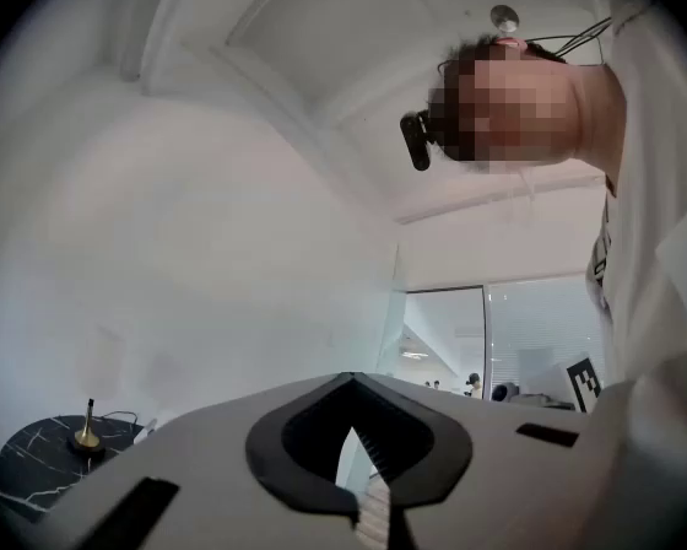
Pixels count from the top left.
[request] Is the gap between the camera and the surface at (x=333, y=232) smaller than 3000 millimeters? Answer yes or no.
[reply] yes
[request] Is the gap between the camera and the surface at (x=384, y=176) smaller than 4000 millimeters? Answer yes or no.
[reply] yes
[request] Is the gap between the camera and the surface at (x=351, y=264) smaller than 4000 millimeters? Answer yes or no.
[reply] yes
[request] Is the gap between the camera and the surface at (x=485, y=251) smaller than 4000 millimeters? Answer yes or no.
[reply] yes
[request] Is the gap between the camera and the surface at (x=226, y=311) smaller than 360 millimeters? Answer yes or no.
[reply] no
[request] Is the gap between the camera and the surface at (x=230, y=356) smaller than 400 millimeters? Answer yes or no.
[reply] no
